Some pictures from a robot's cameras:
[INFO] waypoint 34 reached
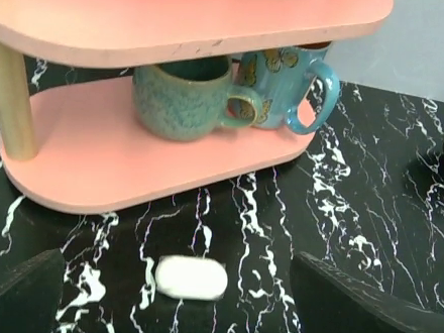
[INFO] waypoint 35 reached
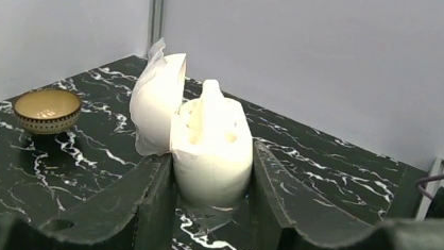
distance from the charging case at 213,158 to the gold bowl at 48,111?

0.68 m

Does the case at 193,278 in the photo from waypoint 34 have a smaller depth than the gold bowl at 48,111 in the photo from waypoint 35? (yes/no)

Yes

